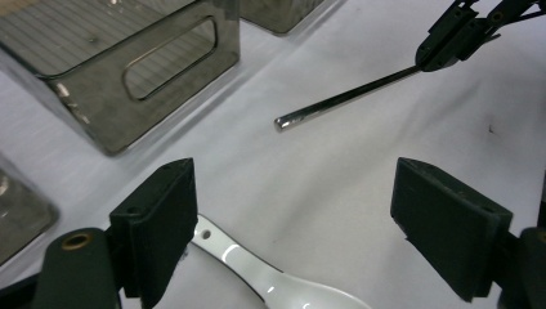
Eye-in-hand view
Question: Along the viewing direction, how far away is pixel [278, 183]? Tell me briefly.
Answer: The distance between the lens and pixel [278, 183] is 201 mm.

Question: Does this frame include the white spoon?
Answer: Yes

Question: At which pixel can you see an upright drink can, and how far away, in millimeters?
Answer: No upright drink can in view, so I can't say.

